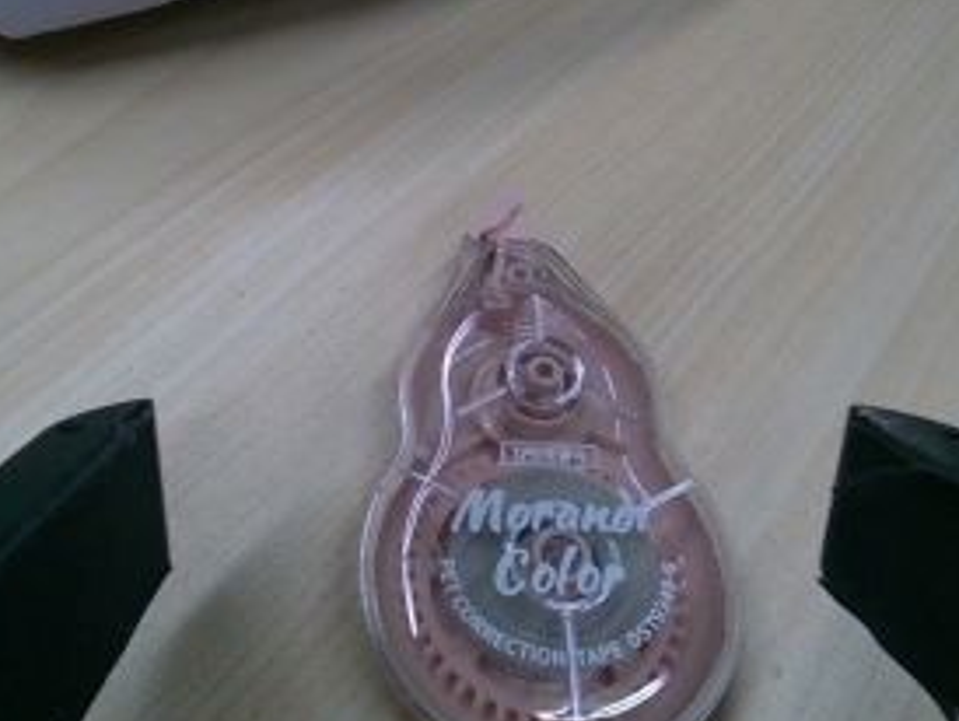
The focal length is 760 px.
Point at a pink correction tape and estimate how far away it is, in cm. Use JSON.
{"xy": [544, 572], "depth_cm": 10.2}
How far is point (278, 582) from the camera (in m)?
0.11
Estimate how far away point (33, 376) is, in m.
0.12
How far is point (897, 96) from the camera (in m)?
0.18
